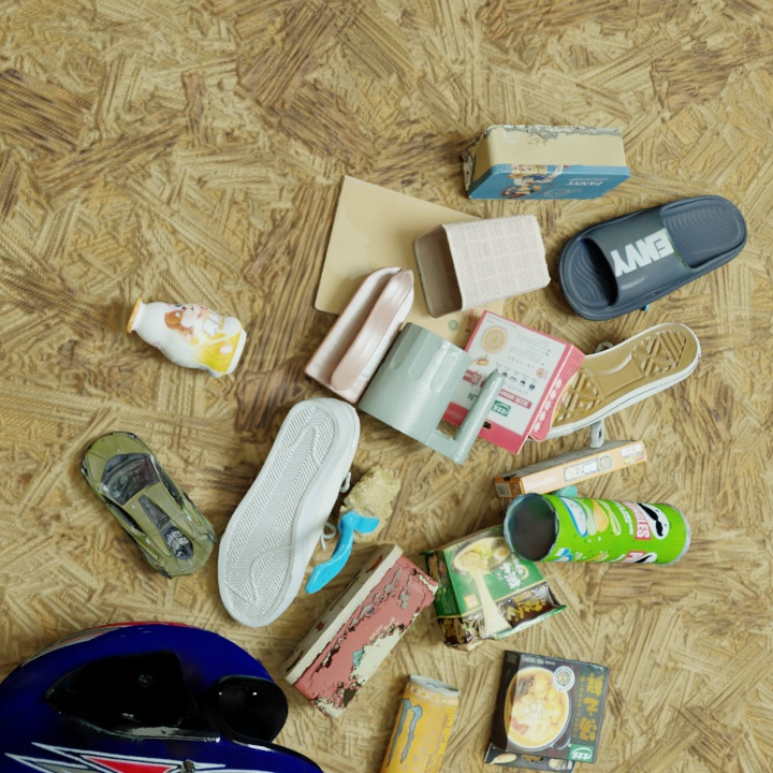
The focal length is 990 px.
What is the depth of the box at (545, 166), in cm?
107.6
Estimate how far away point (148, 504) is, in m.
0.925
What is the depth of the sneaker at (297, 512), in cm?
98.1
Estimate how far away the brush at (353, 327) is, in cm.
100.1
